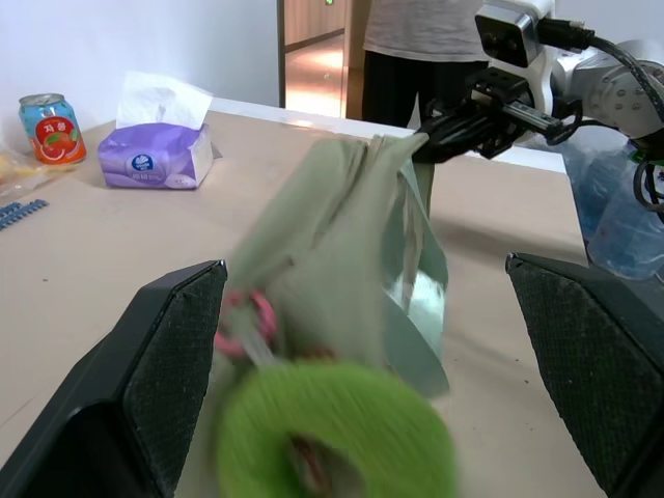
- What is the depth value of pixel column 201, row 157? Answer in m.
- 0.539 meters
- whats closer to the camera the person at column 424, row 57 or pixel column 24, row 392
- pixel column 24, row 392
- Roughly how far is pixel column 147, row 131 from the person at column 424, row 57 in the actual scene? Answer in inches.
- 29.8 inches
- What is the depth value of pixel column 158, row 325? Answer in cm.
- 6.8 centimeters
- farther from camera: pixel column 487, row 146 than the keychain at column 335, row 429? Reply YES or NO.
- YES
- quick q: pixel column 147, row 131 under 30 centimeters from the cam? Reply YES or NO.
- NO
